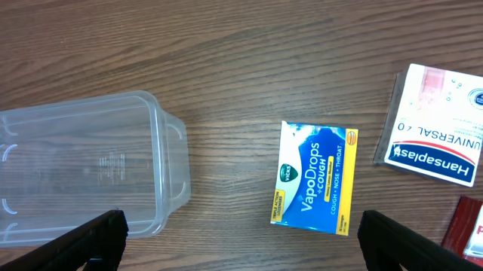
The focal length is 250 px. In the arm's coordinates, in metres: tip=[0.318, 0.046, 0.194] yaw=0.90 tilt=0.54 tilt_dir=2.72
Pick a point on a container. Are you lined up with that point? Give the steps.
Container: pixel (94, 150)
Where the gripper would land: (264, 178)
Offset right in the image ≈ -0.235 m
Offset up in the image ≈ 0.034 m
Image right, in the arm's axes = (cos(yaw), sin(yaw)) = (cos(0.90), sin(0.90)) = (0.622, 0.783)
Image up, in the arm's axes = (-sin(yaw), cos(yaw)) = (-0.783, 0.622)
Move = offset right · image right + offset up · image up = -0.235 · (0.622, 0.783) + 0.034 · (-0.783, 0.622) = (-0.173, -0.163) m
Target = tip + move = (0.318, 0.046) + (-0.173, -0.163) = (0.145, -0.117) m
Length of the move = √((-0.173)² + (-0.163)²) = 0.238 m
Lined up (within 0.02 m)? 0.238 ≥ 0.02, so no
